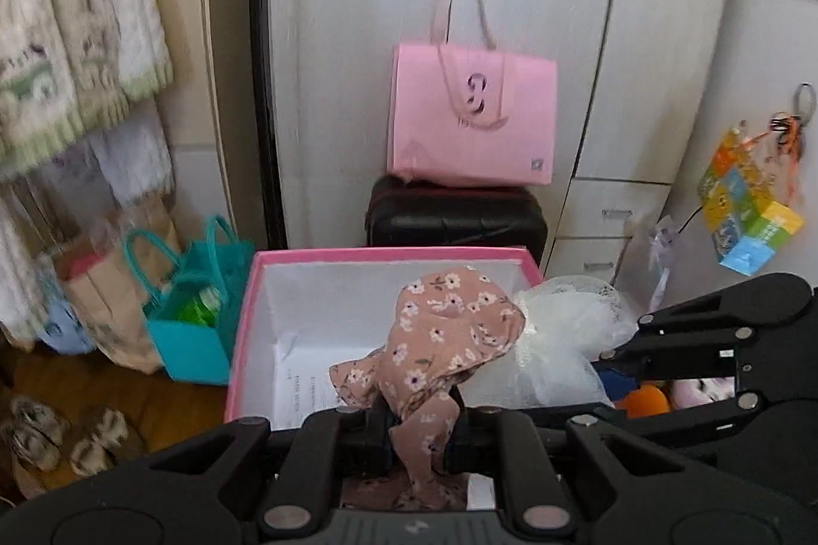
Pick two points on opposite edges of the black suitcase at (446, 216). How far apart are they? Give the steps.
Physical size: about 35.2 cm
Edges: (368, 209), (547, 227)
Size in pixels = sqrt((547 - 368)^2 + (227 - 209)^2) = 180 px
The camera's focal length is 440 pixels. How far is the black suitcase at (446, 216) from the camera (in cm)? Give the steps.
Distance from the camera = focal length * physical size / size in pixels = 440 * 35.2 / 180 = 86.0 cm
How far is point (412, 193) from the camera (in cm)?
83.9
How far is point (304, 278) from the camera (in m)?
0.320
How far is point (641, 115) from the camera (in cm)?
91.4
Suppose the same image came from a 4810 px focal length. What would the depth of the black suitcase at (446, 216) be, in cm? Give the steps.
Distance from the camera = focal length * physical size / size in pixels = 4810 * 35.2 / 180 = 940.6 cm
